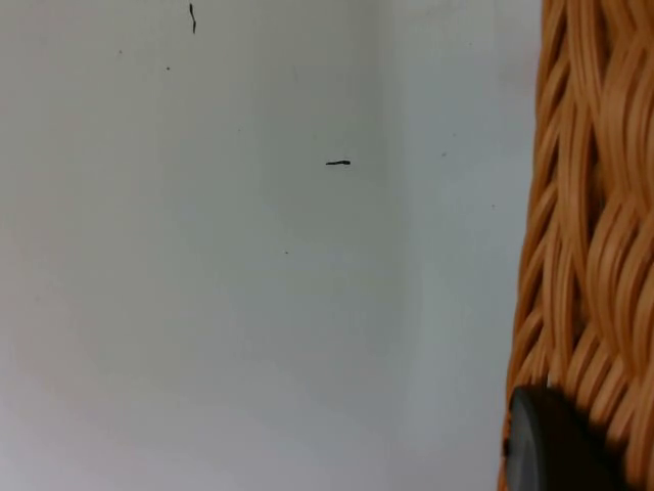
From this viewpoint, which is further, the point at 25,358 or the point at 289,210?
the point at 289,210

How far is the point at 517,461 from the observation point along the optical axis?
11.4 centimetres

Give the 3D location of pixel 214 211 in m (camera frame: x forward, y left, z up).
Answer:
(0.319, 0.059, 0.023)

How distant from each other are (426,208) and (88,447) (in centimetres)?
22.2

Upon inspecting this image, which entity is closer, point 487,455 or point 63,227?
point 63,227

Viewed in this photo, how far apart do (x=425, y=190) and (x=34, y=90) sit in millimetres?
211

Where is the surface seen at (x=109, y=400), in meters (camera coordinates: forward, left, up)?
(0.306, 0.107, -0.069)

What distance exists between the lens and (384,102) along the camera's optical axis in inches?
13.92

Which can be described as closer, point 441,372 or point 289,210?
point 289,210

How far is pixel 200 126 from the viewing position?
1.024 feet

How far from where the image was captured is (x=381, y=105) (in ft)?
1.16

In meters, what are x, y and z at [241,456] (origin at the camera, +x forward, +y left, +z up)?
(0.337, 0.048, -0.107)

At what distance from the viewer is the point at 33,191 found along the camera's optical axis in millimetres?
284

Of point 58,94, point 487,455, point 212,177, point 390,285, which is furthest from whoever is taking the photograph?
point 487,455

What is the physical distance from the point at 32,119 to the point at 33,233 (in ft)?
0.17

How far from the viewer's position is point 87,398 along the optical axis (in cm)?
30.2

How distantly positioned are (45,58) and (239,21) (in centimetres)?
9.3

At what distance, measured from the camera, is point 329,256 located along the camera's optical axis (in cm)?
34.8

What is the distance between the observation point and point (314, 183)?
1.116ft

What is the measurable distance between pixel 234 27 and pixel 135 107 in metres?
0.07

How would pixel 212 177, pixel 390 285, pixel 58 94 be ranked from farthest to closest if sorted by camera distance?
pixel 390 285, pixel 212 177, pixel 58 94

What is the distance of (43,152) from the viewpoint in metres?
0.28

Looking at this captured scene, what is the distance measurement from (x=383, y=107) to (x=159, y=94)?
12.3 cm
